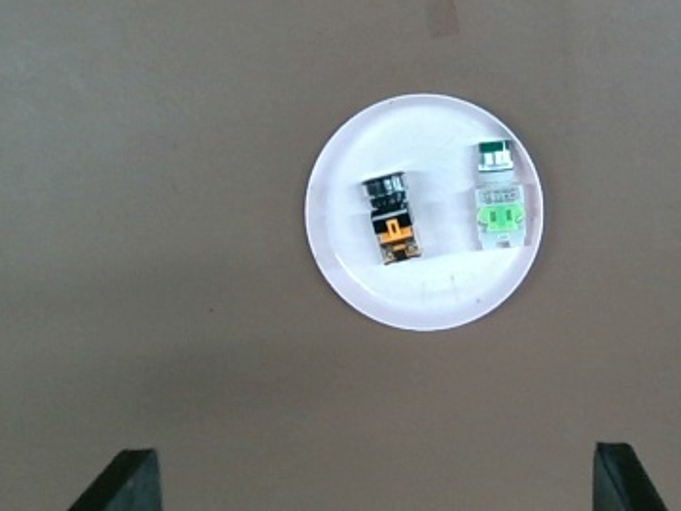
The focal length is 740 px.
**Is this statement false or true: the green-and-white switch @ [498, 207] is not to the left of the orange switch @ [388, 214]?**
True

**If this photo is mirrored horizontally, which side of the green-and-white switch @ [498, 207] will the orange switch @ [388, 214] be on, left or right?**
Right

